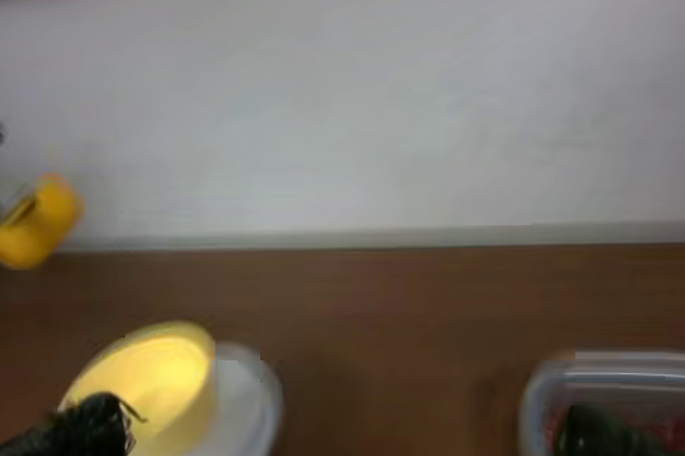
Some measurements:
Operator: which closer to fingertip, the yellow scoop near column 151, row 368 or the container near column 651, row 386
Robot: The container
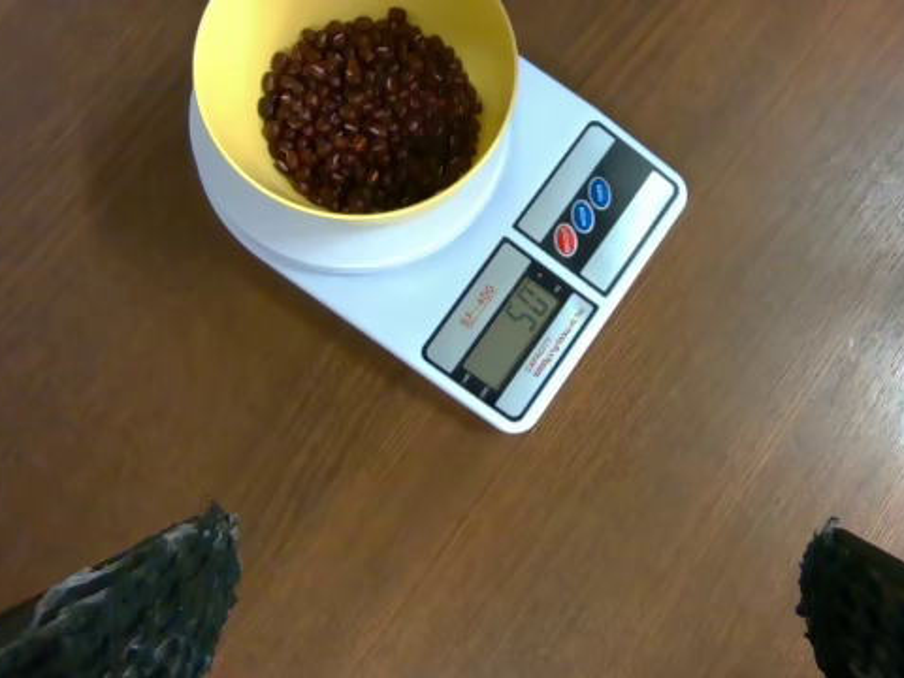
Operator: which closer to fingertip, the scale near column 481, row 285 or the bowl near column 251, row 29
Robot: The scale
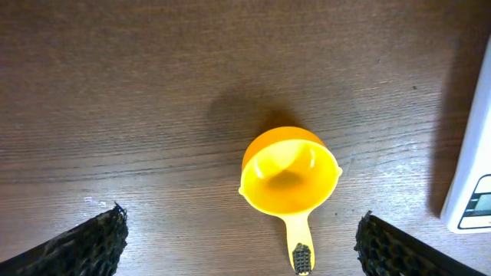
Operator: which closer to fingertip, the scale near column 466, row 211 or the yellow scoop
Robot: The yellow scoop
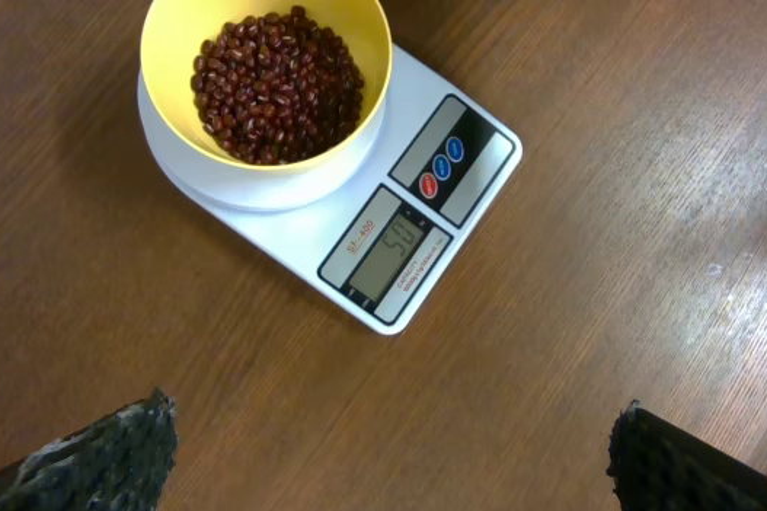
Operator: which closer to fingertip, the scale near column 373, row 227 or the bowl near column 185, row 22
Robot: The scale
